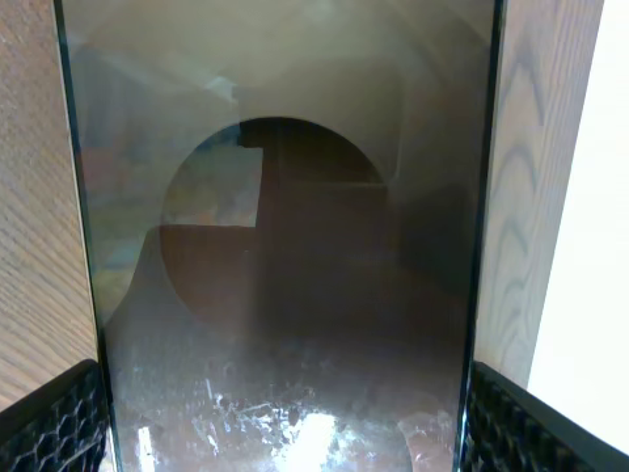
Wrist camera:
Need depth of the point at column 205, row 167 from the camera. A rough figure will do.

I'd estimate 8 cm.

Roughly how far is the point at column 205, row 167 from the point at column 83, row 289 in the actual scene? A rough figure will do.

Straight line: 17 cm.

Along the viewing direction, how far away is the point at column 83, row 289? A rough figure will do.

Depth: 21 cm.

